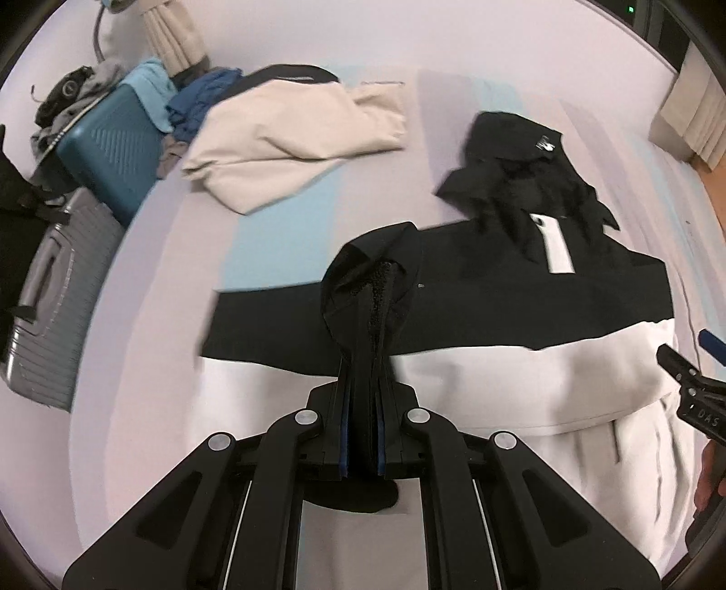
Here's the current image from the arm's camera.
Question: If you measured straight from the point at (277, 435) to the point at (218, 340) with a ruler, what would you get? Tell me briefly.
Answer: 263 mm or so.

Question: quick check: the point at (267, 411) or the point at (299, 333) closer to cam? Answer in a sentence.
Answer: It looks like the point at (267, 411) is nearer.

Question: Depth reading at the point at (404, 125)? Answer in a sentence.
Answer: The point at (404, 125) sits about 461 mm away.

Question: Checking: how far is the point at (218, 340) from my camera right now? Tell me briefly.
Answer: Roughly 287 mm.

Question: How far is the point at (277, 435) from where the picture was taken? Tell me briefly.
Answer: 65 mm or so.

